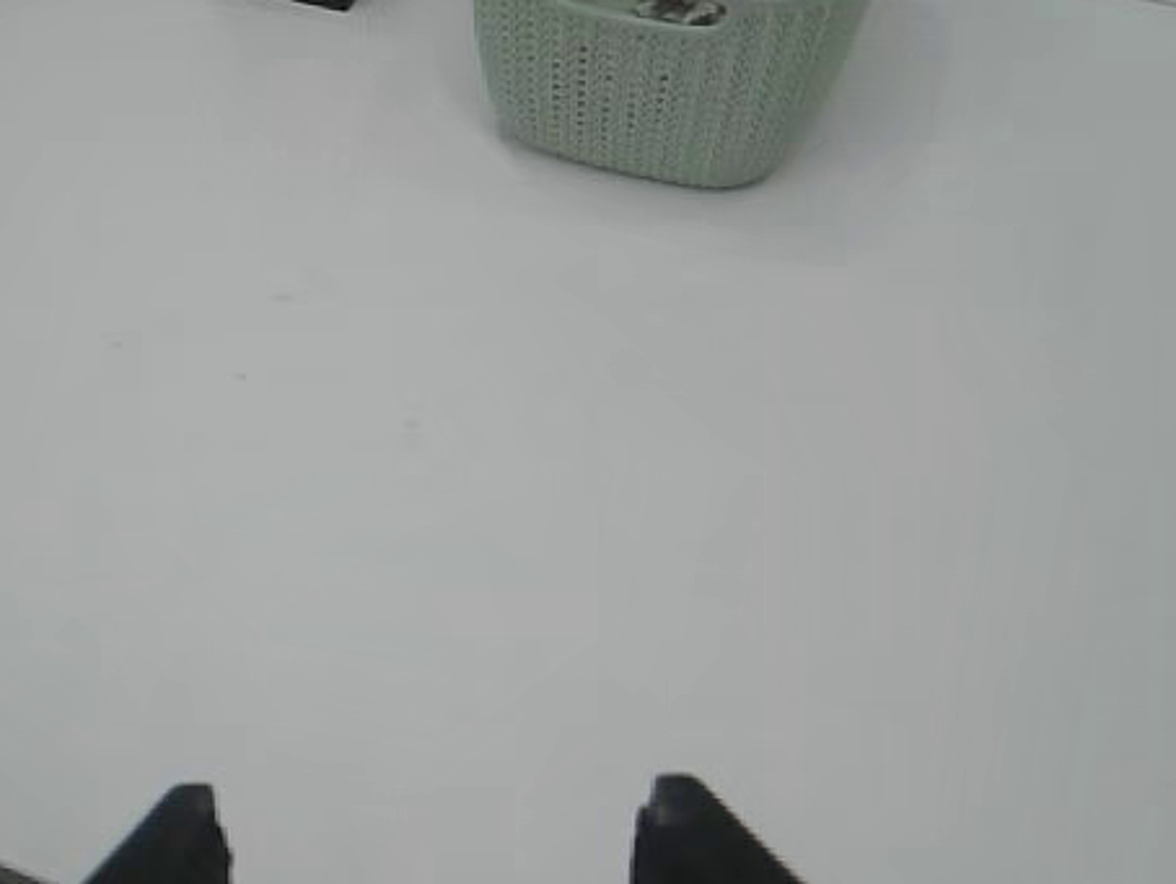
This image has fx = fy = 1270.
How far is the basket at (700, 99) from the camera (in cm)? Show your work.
Real size: about 13.3 cm
Opposite edges: (488, 82), (832, 82)
Size in pixels = 832 - 488 = 344 px
Distance = focal length * real size / size in pixels = 1270 * 13.3 / 344 = 49.1 cm
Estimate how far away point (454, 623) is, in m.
0.395
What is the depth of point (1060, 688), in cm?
37.9
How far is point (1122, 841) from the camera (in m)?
0.350
